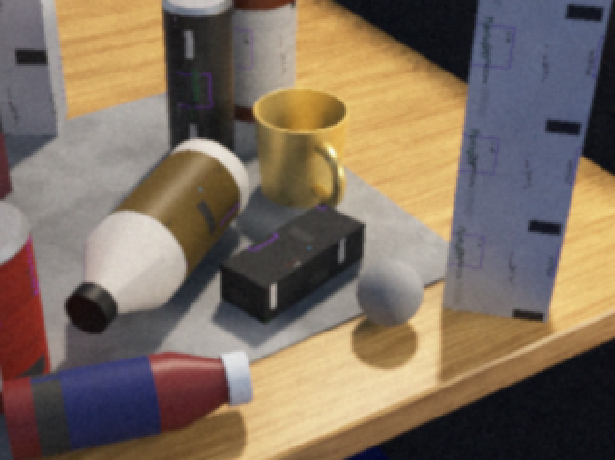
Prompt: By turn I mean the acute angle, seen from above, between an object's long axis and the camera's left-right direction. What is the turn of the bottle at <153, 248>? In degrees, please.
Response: 68

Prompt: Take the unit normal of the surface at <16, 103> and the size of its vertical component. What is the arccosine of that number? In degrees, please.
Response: 90

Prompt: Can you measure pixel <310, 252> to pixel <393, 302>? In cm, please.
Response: 7.2

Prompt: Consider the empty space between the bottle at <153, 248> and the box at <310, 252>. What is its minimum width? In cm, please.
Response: 1.7

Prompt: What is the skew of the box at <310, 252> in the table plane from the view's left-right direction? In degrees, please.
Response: 49

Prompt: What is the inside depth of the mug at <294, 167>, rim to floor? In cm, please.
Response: 6.2

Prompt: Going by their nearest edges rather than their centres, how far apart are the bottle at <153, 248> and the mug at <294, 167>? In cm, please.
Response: 3.3

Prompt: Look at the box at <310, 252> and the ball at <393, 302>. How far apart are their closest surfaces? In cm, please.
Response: 3.2

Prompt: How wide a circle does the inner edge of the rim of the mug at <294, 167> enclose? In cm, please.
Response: 6.8

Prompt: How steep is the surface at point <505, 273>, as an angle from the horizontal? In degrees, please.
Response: 90

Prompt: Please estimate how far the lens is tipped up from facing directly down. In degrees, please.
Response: 55

